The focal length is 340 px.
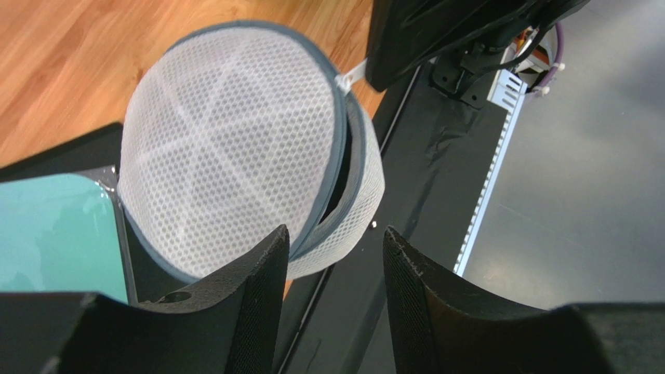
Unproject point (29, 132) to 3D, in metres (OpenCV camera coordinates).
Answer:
(-0.248, -0.046, 0.268)

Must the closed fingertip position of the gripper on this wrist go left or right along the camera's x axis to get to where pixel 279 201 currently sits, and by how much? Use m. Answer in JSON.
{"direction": "left", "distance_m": 0.029}

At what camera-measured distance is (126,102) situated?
29.0cm

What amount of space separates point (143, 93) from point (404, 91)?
0.835 feet

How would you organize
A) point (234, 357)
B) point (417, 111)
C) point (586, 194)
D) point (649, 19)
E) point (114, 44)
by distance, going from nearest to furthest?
point (234, 357) < point (114, 44) < point (417, 111) < point (586, 194) < point (649, 19)

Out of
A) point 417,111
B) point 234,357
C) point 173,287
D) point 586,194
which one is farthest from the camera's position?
point 586,194

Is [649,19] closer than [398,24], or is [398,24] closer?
[398,24]

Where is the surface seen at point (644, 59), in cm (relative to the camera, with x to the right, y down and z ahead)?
(42.9, -18.3, 46.6)

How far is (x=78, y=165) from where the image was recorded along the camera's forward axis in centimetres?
26.9

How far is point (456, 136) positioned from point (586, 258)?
21.6 centimetres

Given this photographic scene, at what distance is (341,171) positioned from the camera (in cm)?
17.6

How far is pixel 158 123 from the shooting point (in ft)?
0.63

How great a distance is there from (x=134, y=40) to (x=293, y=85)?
211 millimetres

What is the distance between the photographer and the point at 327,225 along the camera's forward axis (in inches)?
6.91

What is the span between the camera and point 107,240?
26.5 cm

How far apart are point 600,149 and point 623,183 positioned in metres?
0.05

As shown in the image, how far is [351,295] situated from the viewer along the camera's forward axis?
12.43 inches

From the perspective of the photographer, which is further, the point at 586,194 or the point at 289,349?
the point at 586,194

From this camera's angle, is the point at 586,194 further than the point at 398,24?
Yes

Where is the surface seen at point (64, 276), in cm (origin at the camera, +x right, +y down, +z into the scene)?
(-20.8, 6.6, 25.4)

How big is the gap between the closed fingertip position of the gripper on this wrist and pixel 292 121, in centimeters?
6.6

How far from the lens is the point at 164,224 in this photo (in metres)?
0.18

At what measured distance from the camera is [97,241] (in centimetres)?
26.4

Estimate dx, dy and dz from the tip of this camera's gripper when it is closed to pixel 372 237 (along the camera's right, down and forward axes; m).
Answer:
(0.035, 0.027, 0.180)

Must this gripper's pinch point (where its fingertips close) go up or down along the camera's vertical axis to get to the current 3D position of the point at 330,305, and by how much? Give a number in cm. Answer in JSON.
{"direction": "down", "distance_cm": 8.7}

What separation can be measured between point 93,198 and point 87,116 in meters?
0.07

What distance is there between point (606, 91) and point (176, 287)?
55.5 cm
